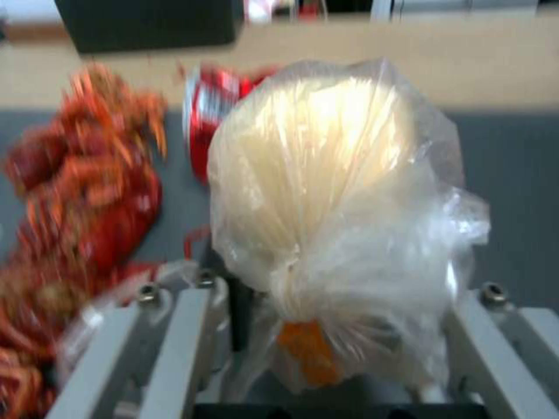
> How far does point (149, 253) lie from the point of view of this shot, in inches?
6.5 in
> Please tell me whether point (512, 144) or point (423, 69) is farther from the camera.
Point (423, 69)
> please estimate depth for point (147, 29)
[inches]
14.3 in
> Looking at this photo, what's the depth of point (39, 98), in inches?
13.0 in
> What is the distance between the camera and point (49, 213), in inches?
6.0 in
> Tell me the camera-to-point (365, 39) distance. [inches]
15.3 in
